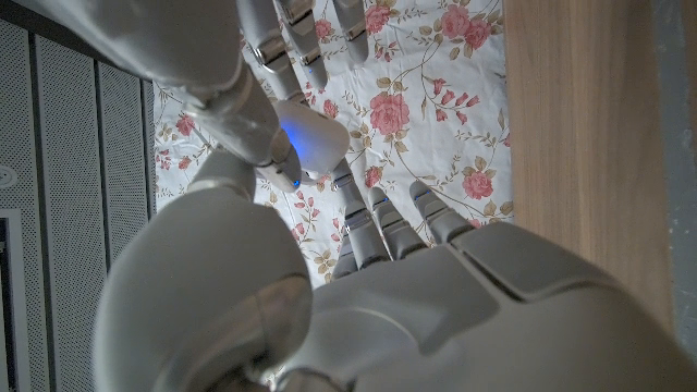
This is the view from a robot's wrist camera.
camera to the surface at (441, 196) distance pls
46 cm or so.
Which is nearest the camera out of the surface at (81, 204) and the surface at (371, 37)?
The surface at (371, 37) is closer to the camera.
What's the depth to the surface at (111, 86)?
Somewhere near 118 cm.
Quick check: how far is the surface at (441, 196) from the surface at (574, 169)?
Approximately 21 cm.
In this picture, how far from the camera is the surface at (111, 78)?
Around 119 cm.
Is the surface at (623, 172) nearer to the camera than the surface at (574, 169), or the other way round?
Pretty sure it's the surface at (623, 172).
